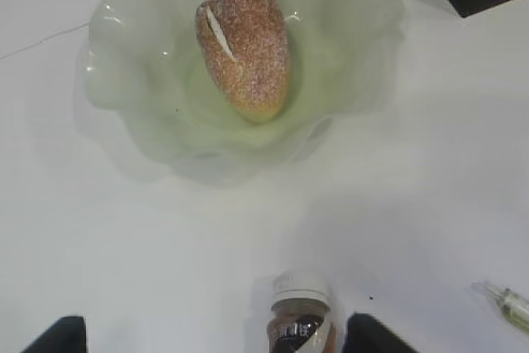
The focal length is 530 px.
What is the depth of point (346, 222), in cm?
34.4
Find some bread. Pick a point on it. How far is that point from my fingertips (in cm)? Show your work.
Where the fingertips would meet: at (213, 352), depth ≈ 12.0 cm
Bread: at (239, 24), depth ≈ 35.0 cm
Forward = object depth - fingertip depth = 35.0 - 12.0 = 23.0 cm
Right of the fingertips ≈ 2.1 cm
Down from the fingertips ≈ -15.7 cm
Total distance = √(forward² + right² + down²) = √(23.0² + 2.1² + (-15.7)²) = 27.9 cm
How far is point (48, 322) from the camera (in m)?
0.356
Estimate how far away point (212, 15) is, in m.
0.367
